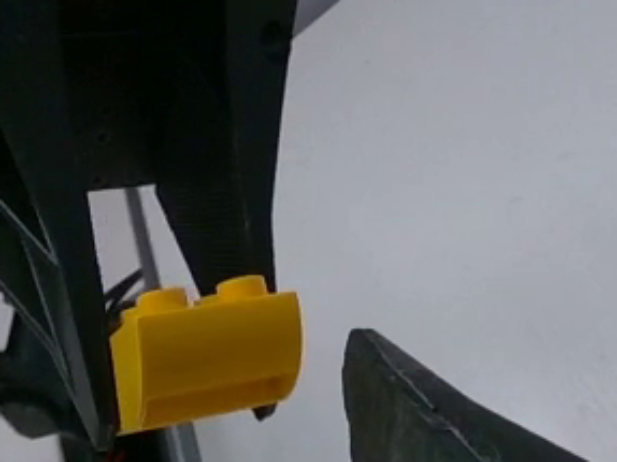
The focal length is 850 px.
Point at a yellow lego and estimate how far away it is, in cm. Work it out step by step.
Position in the image: (209, 355)
Endpoints: (198, 298), (216, 413)
Span in pixels = √((216 - 198)² + (413 - 298)²) = 116 px
True span ≈ 2.2 cm
Distance = focal length × true span / span in pixels = 850 × 2.2 / 116 = 16.1 cm
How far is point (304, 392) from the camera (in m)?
0.565
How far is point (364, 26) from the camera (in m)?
0.703
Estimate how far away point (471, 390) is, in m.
0.484
